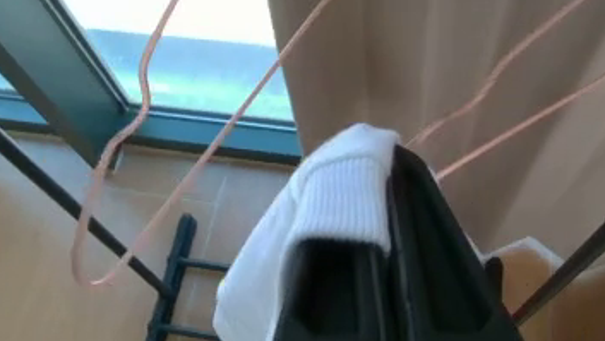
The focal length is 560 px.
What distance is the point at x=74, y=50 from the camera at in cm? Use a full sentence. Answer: The image puts the point at x=74, y=50 at a depth of 129cm.
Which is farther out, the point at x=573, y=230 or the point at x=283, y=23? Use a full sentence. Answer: Ranking the point at x=573, y=230 and the point at x=283, y=23 by depth, the farther comes out as the point at x=573, y=230.
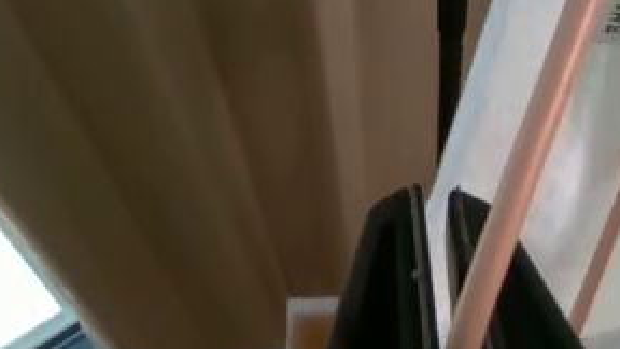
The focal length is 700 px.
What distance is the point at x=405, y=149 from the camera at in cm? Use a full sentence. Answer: The image puts the point at x=405, y=149 at a depth of 114cm.
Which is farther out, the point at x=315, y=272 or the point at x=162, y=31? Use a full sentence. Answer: Ranking the point at x=315, y=272 and the point at x=162, y=31 by depth, the farther comes out as the point at x=315, y=272.
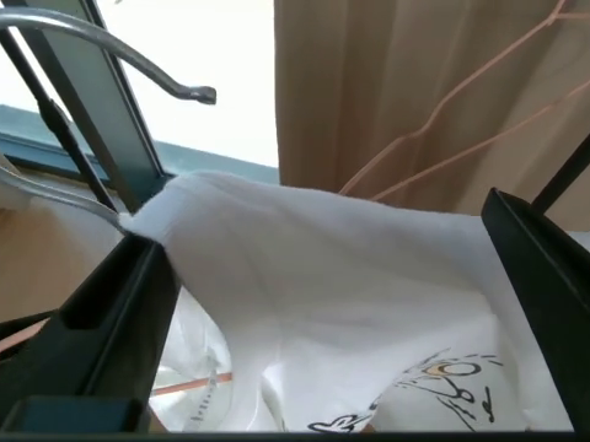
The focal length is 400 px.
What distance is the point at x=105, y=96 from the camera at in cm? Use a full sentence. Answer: The image puts the point at x=105, y=96 at a depth of 116cm.
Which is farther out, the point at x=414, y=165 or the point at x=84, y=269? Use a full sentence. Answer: Ranking the point at x=414, y=165 and the point at x=84, y=269 by depth, the farther comes out as the point at x=84, y=269.
